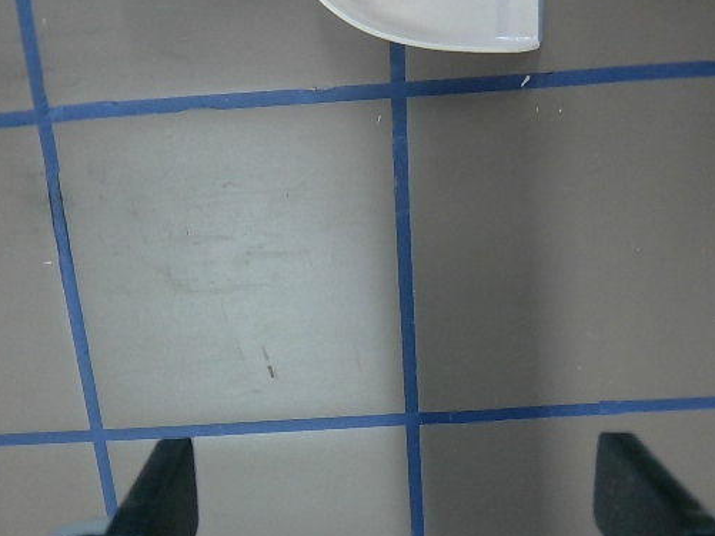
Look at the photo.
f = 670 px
(1) Need depth of the point at (211,535) from the camera. I need it in cm. Reply in plain English.
Solution: It's 52.8 cm away.
(2) Let me know the depth of the point at (163,196). I need it in cm. Reply in plain English.
Solution: Estimated at 46.1 cm.
(3) dist the point at (244,388) to the point at (163,196)? I need it in cm. Reply in plain English.
Solution: It comes to 15.3 cm.
(4) how far is the point at (333,241) from the point at (227,57) in real life
I need it in cm. Reply in plain English.
Solution: Best guess: 14.0 cm.
(5) Depth to the point at (521,42), please. I need it in cm. Reply in plain English.
Solution: The camera is 42.2 cm from the point at (521,42).
(6) camera to the point at (244,388) distance pls
I need it in cm. Reply in plain English.
Solution: Estimated at 49.6 cm.
(7) Checking: how far is the point at (521,42) from the point at (211,535)? I need it in cm. Reply in plain English.
Solution: I'd say 43.1 cm.
